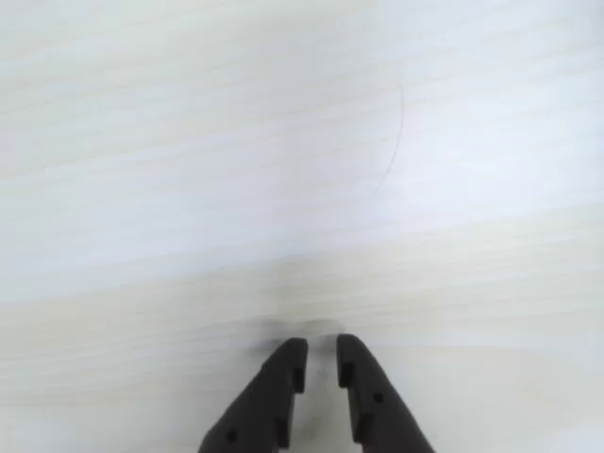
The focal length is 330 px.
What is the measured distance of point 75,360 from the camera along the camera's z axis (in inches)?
5.19

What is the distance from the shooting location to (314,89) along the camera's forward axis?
0.122 metres

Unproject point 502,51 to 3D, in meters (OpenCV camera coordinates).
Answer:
(0.080, -0.069, 0.115)

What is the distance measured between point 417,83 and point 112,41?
0.120 metres

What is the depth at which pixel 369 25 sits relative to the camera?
0.120 metres

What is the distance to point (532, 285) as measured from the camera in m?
0.112

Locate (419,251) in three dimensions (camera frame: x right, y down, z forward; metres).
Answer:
(0.051, 0.001, 0.116)

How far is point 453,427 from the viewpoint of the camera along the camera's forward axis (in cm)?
11.5

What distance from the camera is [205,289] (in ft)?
0.413

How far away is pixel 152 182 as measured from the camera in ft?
0.423

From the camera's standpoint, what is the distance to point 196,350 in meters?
0.126

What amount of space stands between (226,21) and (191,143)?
0.049m

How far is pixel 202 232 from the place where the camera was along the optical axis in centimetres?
12.6

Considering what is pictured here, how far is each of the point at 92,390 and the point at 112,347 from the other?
0.063ft

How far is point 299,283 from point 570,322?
0.093 meters

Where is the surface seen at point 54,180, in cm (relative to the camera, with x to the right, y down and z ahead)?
(-9.0, -2.7, 13.4)

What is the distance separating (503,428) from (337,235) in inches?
3.46

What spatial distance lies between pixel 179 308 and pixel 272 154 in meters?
0.069
